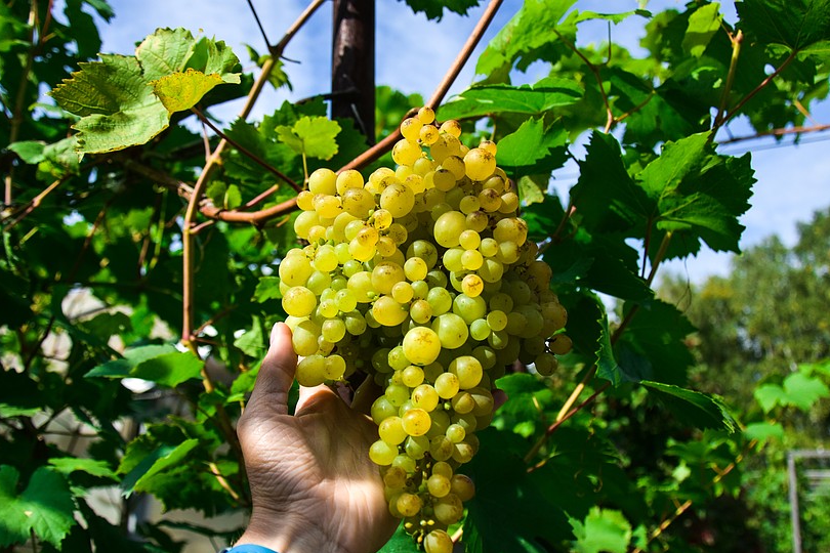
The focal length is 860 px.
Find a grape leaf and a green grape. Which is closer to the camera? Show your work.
Grape leaf: at (134, 94), depth ~ 51.7 cm
Green grape: at (420, 307), depth ~ 42.6 cm
Compare the depths: 42.6 < 51.7
Closer to the camera: green grape
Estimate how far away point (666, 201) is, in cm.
54.3
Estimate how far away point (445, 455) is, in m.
0.429
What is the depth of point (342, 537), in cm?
44.8
